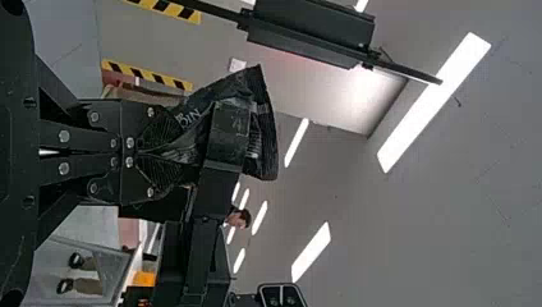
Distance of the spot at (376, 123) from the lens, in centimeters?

287 centimeters

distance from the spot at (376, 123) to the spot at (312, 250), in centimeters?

180 centimeters

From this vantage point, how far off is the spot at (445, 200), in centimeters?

185 centimeters

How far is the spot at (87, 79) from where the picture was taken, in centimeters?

226 centimeters

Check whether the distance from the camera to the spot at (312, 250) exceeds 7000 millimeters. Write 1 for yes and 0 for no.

0

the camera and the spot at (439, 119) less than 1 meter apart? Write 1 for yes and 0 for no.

0

